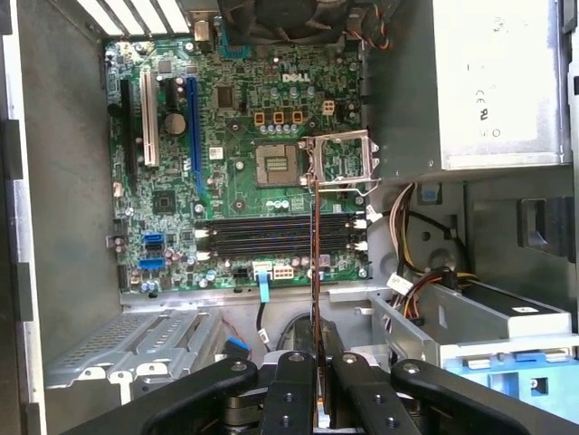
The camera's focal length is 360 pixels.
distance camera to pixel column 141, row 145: 33.7 cm
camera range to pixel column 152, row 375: 20.8 cm
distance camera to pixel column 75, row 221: 28.1 cm
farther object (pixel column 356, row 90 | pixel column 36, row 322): pixel column 356, row 90
